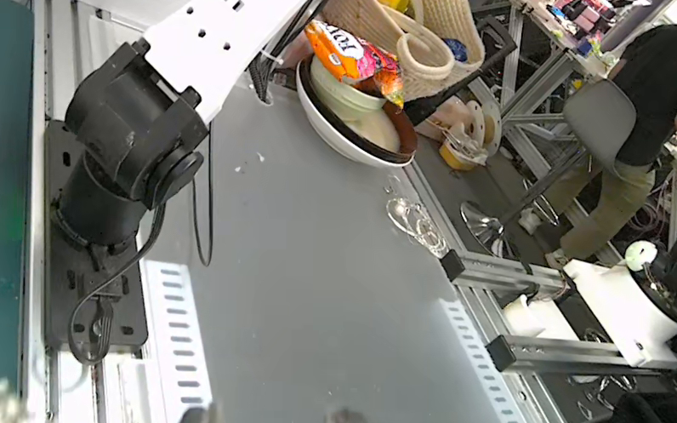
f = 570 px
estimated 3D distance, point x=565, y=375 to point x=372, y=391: 35.5 centimeters
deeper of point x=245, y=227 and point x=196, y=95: point x=245, y=227
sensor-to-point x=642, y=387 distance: 97.4 centimeters
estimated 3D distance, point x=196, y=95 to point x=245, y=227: 21.4 centimeters
